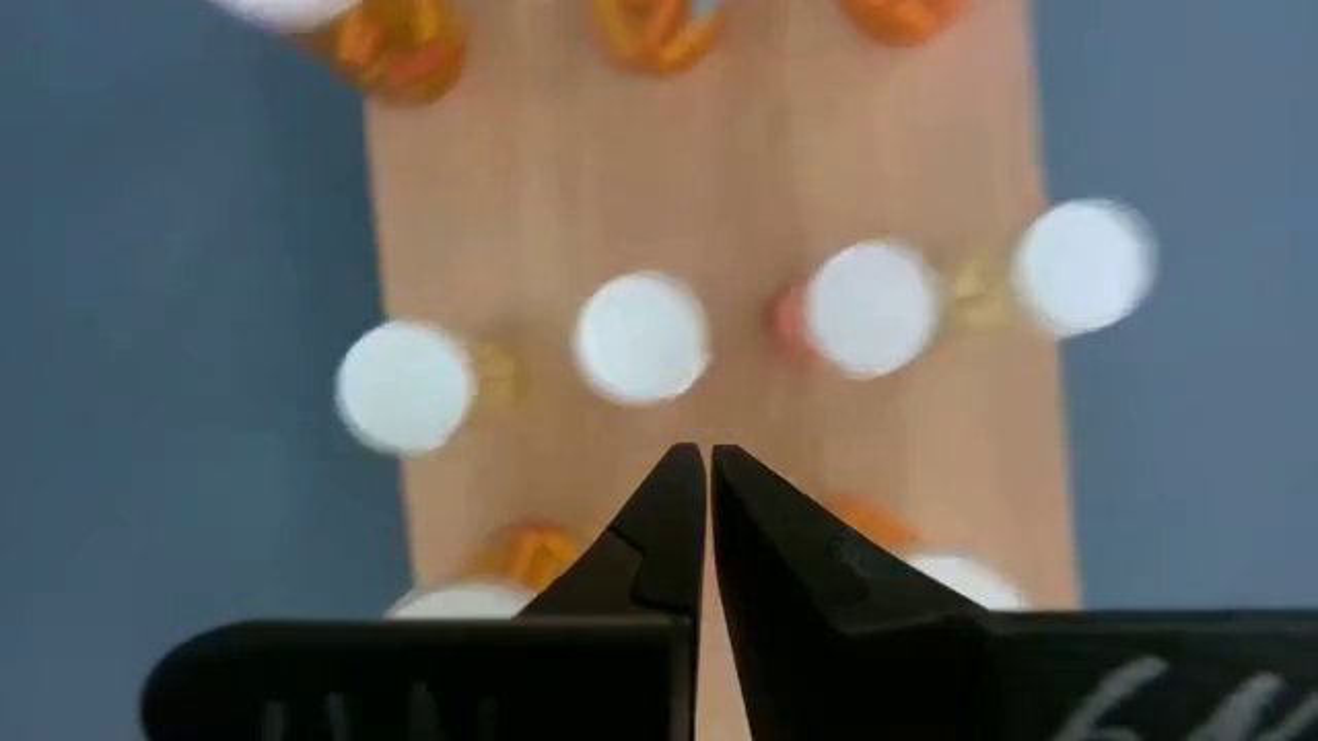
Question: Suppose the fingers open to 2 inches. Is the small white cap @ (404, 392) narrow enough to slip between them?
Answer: yes

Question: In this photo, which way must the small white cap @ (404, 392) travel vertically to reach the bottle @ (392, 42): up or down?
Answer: up

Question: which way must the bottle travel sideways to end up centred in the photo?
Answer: right

